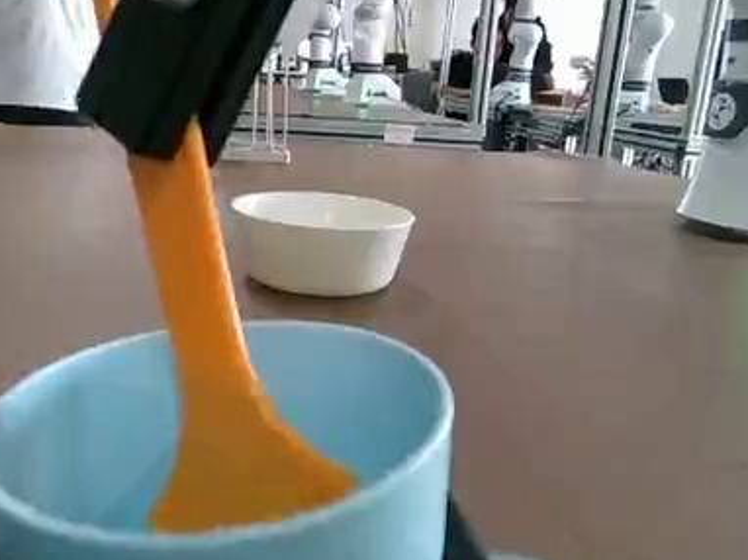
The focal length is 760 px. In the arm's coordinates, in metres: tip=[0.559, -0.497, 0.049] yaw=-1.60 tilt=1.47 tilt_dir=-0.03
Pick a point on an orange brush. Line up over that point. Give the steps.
Orange brush: pixel (206, 339)
Where the gripper would land: (245, 496)
Gap right in the picture ≈ -0.006 m
Gap up in the picture ≈ -0.018 m (measured in the arm's xy plane; from this camera angle, the point appears above the landing spot)
Picture right, in the arm's axes = (cos(yaw), sin(yaw)) = (cos(-1.60), sin(-1.60)) = (-0.029, -1.000)
Picture up, in the arm's axes = (-sin(yaw), cos(yaw)) = (1.000, -0.029)
Move = gap right × picture right + gap up × picture up = -0.006 × (-0.029, -1.000) + (-0.018) × (1.000, -0.029) = (-0.018, 0.007) m
Goal = tip + move = (0.559, -0.497) + (-0.018, 0.007) = (0.541, -0.490) m
Length of the move = √((-0.018)² + 0.007²) = 0.019 m
Lined up before moving (within 0.02 m)? 0.019 < 0.02, so yes
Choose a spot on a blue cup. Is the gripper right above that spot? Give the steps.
Blue cup: pixel (214, 555)
Where the gripper would land: (245, 496)
Gap right in the picture ≈ 0.001 m
Gap up in the picture ≈ -0.067 m
Picture right, in the arm's axes = (cos(yaw), sin(yaw)) = (cos(-1.60), sin(-1.60)) = (-0.029, -1.000)
Picture up, in the arm's axes = (-sin(yaw), cos(yaw)) = (1.000, -0.029)
Move = gap right × picture right + gap up × picture up = 0.001 × (-0.029, -1.000) + (-0.067) × (1.000, -0.029) = (-0.067, 0.001) m
Goal = tip + move = (0.559, -0.497) + (-0.067, 0.001) = (0.492, -0.496) m
Length of the move = √((-0.067)² + 0.001²) = 0.067 m
Lined up (within 0.02 m)? 0.067 ≥ 0.02, so no
